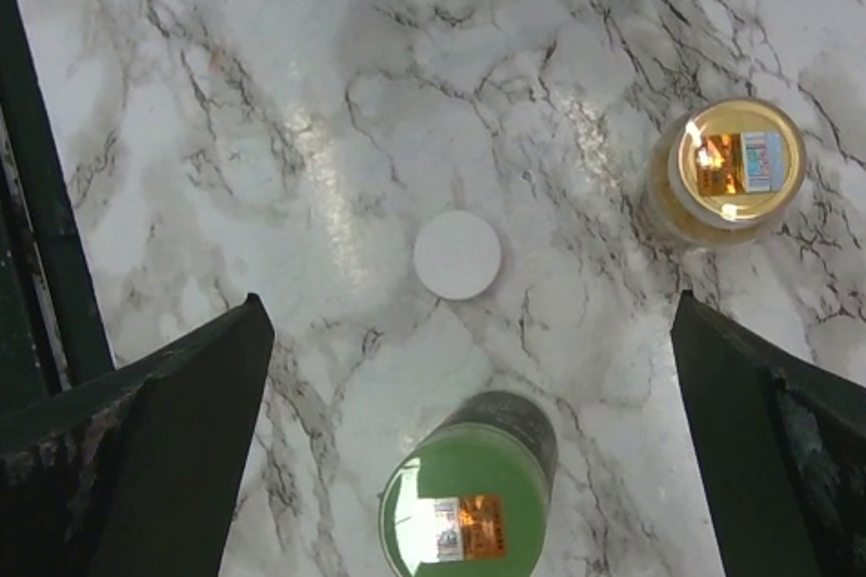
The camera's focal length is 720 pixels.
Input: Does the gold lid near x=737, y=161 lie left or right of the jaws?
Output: right
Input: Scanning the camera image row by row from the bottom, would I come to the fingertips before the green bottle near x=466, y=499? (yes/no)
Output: no
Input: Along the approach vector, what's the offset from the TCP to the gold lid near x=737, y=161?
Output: 7.3 cm
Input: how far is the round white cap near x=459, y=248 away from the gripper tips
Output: 16.1 cm
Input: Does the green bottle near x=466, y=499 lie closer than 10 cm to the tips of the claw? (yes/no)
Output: yes
